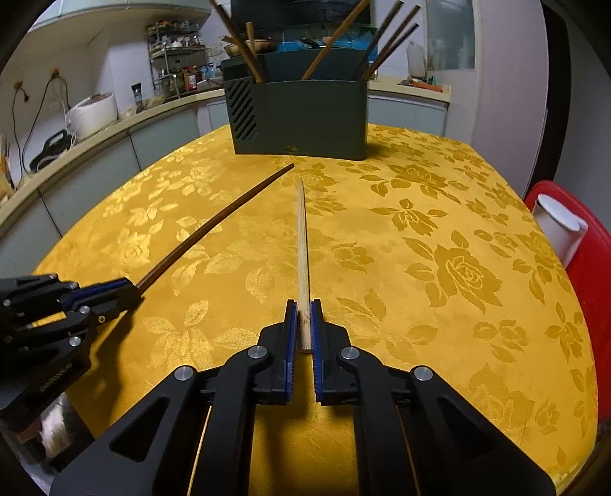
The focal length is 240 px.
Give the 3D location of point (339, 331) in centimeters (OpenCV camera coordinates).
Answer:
(1.6, 3.5, 9.7)

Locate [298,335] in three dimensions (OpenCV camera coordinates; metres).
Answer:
(-0.003, 0.046, 0.122)

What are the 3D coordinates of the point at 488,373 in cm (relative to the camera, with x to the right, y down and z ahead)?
(10.6, 7.1, 8.9)

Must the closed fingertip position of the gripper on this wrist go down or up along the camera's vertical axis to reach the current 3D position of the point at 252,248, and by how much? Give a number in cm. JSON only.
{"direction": "up", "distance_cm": 3.8}

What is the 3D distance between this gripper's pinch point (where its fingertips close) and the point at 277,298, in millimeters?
23

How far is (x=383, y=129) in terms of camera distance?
18.17 inches

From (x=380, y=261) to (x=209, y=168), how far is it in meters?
0.28

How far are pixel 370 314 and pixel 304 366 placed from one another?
0.161ft

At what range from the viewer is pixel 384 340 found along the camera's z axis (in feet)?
0.38

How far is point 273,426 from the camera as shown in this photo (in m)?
0.09

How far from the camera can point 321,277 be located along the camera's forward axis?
0.502 feet

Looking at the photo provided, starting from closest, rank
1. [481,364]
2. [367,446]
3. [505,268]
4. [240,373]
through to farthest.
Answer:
[367,446] → [240,373] → [481,364] → [505,268]

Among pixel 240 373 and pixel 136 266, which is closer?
pixel 240 373

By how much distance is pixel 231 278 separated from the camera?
15.6 cm

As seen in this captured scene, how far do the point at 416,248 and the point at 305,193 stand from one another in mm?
124

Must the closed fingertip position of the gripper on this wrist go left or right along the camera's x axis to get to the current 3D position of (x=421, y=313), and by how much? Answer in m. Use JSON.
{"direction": "right", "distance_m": 0.070}

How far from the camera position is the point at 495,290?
0.13 meters

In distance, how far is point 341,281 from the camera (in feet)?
0.49

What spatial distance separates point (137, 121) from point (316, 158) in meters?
0.83

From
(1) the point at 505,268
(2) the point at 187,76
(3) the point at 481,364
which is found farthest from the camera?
(2) the point at 187,76

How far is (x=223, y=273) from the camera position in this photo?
15.9 cm

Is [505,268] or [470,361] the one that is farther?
[505,268]

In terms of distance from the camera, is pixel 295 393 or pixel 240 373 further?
pixel 295 393

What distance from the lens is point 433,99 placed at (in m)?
0.70

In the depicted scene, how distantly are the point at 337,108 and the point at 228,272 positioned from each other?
9.59 inches

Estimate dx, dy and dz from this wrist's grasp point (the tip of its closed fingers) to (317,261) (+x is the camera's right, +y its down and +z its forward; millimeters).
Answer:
(9, -29, 35)

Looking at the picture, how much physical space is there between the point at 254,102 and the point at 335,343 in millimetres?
328
